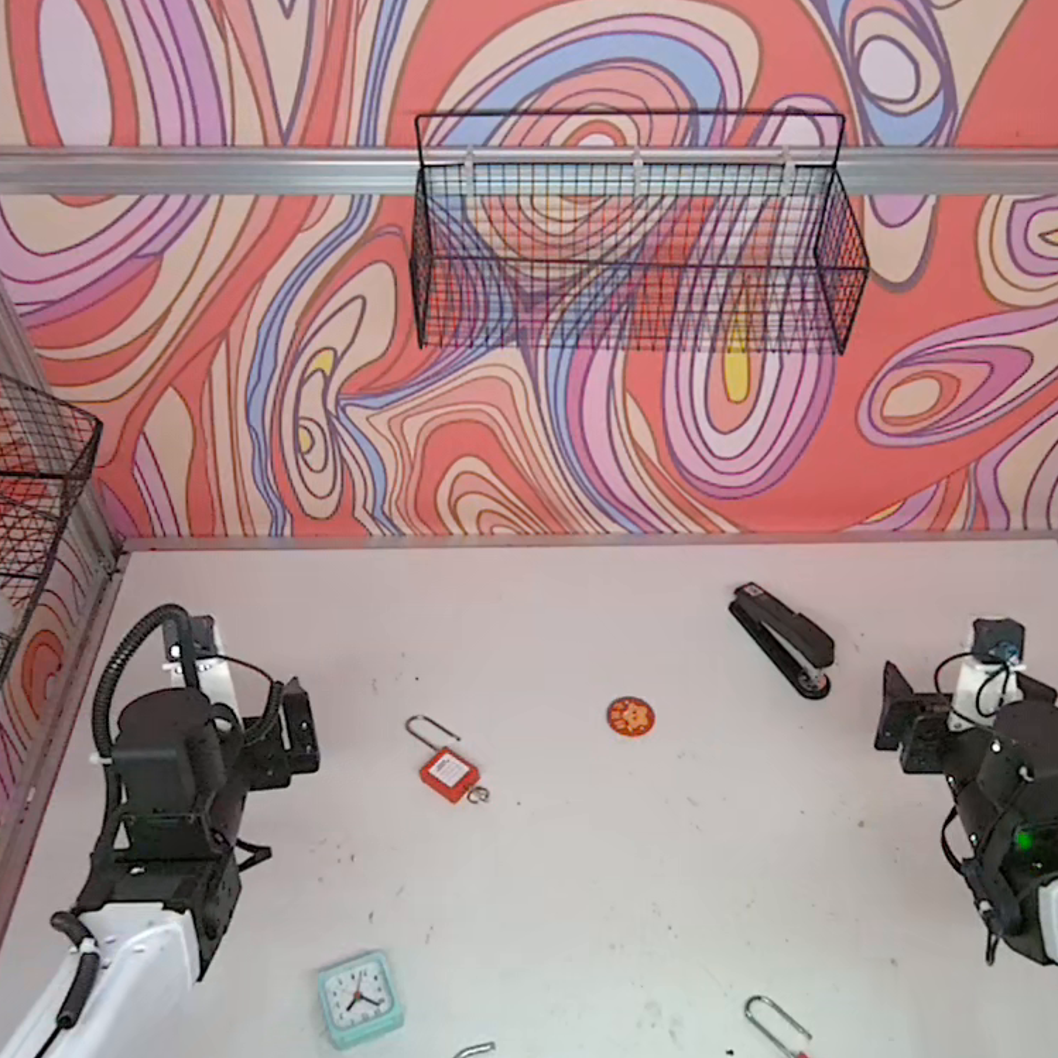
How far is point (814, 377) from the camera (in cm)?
113.2
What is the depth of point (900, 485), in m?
1.24
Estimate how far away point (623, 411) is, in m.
1.16
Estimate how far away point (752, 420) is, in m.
1.17
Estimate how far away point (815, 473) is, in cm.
122.3
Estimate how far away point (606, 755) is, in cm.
104.8
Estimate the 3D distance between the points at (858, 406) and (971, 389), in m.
0.12
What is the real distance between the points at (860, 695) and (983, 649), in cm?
34.0
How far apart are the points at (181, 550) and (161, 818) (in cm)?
68.9
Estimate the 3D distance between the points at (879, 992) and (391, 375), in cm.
77.4
